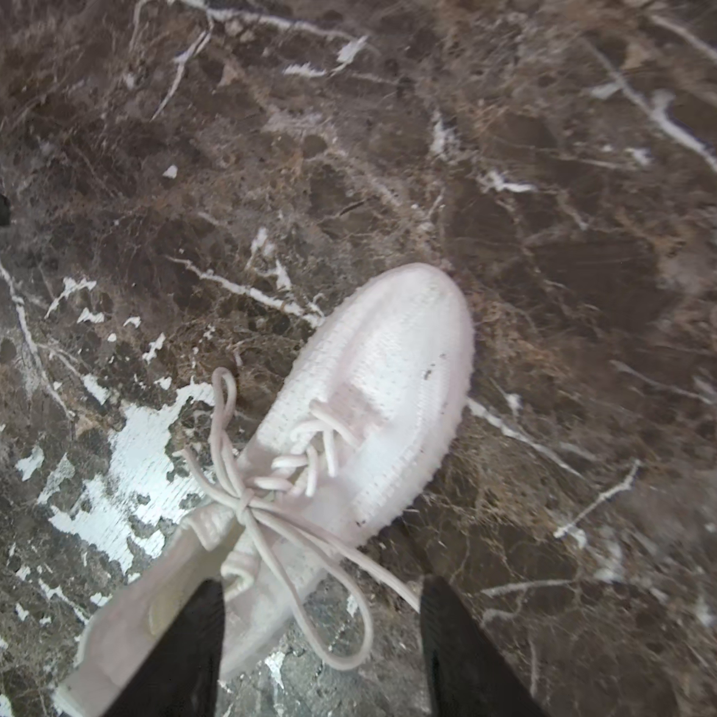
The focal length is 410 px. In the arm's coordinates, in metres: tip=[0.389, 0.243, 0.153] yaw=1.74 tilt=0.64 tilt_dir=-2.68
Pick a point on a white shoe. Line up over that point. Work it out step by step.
White shoe: at (345, 450)
Spot straight below the gripper: (367, 509)
Error right in the picture ≈ -0.010 m
Error up in the picture ≈ 0.027 m
Picture right, in the arm's axes = (cos(yaw), sin(yaw)) = (cos(1.74), sin(1.74)) = (-0.168, 0.986)
Picture up, in the arm's axes = (-sin(yaw), cos(yaw)) = (-0.986, -0.168)
Move = error right × picture right + error up × picture up = -0.010 × (-0.168, 0.986) + 0.027 × (-0.986, -0.168) = (-0.025, -0.014) m
Target = tip + move = (0.389, 0.243) + (-0.025, -0.014) = (0.364, 0.229) m
Distance to move = √((-0.025)² + (-0.014)²) = 0.029 m
Lined up before the move (within 0.02 m)? 0.029 ≥ 0.02, so no
